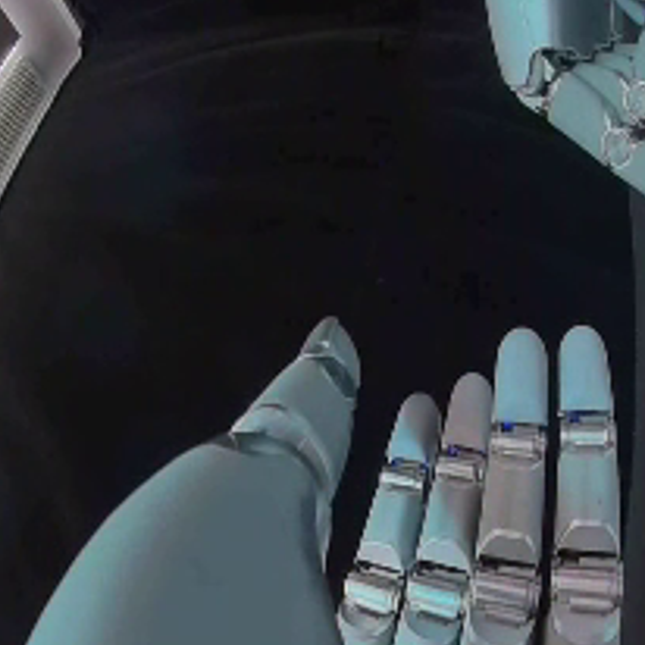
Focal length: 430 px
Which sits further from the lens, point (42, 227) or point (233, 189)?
point (42, 227)
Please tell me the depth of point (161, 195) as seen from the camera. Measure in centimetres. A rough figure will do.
roughly 79cm
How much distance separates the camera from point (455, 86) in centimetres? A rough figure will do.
roughly 74cm
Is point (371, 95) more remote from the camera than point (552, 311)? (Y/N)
Y
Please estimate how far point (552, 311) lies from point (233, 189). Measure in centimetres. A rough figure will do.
roughly 53cm
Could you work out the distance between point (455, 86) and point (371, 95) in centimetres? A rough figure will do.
roughly 15cm
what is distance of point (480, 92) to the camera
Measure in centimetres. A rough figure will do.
roughly 72cm
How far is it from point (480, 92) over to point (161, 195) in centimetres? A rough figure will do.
roughly 59cm
